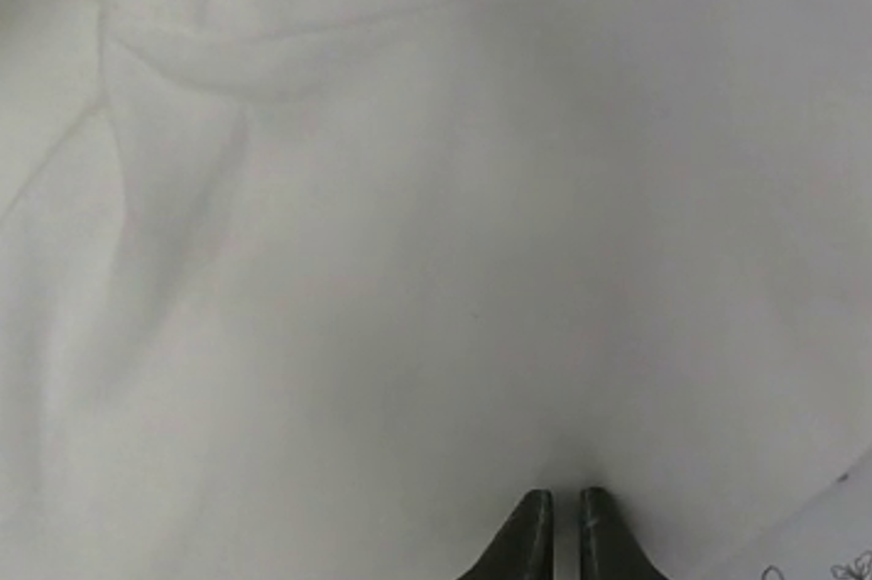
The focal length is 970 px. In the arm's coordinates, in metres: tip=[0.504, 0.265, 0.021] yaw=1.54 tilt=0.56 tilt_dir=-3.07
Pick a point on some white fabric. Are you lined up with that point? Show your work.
White fabric: at (478, 143)
Where the gripper would land: (566, 503)
Error right in the picture ~ -0.012 m
Error up in the picture ~ 0.055 m
Picture right, in the arm's axes = (cos(yaw), sin(yaw)) = (cos(1.54), sin(1.54)) = (0.031, 1.000)
Picture up, in the arm's axes = (-sin(yaw), cos(yaw)) = (-1.000, 0.031)
Move = error right * picture right + error up * picture up = -0.012 * (0.031, 1.000) + 0.055 * (-1.000, 0.031) = (-0.055, -0.010) m
Goal = tip + move = (0.504, 0.265) + (-0.055, -0.010) = (0.449, 0.255) m
Distance to move = sqrt((-0.055)**2 + (-0.010)**2) = 0.056 m
Lined up (within 0.02 m)? 0.056 >= 0.02, so no
